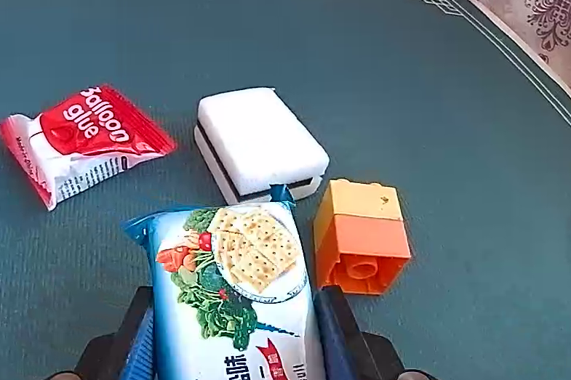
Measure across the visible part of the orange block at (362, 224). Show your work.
Actual span ≈ 4.8 cm
Endpoints: (362, 183), (362, 293)
Apparent span = 293 − 183 = 110 px
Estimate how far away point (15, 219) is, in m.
0.191
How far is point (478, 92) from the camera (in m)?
0.330
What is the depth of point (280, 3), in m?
0.380
